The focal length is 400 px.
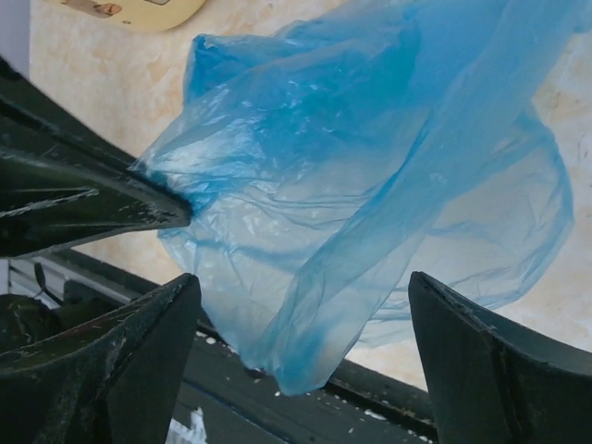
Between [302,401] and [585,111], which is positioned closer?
[585,111]

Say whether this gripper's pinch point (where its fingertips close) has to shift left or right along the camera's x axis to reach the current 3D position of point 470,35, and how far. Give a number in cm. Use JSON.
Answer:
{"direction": "right", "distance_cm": 9.8}

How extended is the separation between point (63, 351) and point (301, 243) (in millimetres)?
91

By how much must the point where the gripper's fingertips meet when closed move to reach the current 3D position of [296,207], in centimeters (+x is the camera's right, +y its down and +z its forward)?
(-0.3, -2.7, 0.8)

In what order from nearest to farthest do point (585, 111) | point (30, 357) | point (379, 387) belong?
point (30, 357)
point (585, 111)
point (379, 387)

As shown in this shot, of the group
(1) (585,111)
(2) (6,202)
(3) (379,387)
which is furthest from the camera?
(3) (379,387)

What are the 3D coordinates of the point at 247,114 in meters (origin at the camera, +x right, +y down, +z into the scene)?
(-0.018, -0.041, 0.154)

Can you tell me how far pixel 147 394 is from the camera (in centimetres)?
10.4

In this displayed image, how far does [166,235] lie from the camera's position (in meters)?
0.18

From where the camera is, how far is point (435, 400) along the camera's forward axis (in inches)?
4.73

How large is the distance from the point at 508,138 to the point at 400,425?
223mm

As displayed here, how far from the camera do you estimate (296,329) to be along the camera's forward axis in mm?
144

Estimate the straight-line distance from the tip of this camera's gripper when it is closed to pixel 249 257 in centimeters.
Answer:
2.5

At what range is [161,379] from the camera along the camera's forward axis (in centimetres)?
11.4

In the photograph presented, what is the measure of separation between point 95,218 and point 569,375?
166mm

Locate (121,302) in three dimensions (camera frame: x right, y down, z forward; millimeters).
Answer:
(-221, 102, 517)

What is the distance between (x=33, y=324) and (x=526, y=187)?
0.49m

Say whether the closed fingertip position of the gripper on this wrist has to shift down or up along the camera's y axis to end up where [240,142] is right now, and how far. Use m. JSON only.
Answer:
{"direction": "up", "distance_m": 0.052}

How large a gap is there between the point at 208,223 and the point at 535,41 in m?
0.22

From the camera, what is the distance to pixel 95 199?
0.16m

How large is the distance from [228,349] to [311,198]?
297 mm

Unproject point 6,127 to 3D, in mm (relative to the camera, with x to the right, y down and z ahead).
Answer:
(-96, -32, 136)

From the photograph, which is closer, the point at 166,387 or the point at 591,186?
the point at 166,387

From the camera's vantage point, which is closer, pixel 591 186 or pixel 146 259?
pixel 591 186

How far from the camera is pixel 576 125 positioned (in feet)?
0.75

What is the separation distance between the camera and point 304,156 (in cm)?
15.9

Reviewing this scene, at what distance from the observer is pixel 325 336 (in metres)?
0.14
